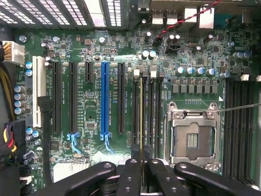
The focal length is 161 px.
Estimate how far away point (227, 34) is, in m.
0.212
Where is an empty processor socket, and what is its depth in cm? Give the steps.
Pixel: (193, 137)
Opposite edges: (170, 136), (219, 136)
Apparent size = 219 − 170 = 49 px
Physical size ≈ 6.8 cm
Depth = focal length × physical size / apparent size = 161 × 6.8 / 49 = 22.3 cm
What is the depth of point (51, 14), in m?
0.167
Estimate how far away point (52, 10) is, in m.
0.160
